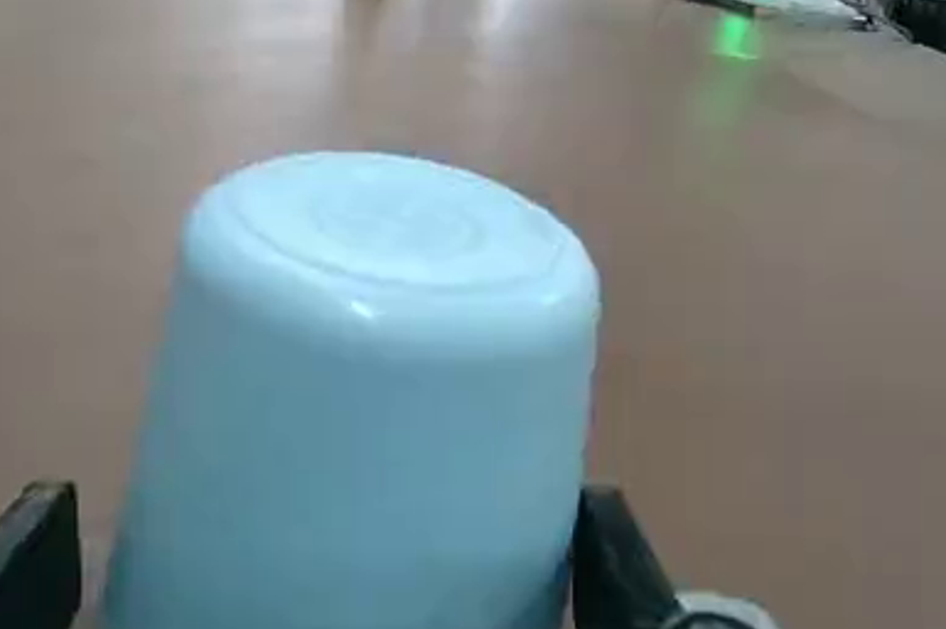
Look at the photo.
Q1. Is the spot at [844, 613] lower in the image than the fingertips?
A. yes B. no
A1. A

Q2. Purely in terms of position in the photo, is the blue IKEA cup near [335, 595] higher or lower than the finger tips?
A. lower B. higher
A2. A

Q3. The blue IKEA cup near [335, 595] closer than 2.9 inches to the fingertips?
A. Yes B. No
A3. A

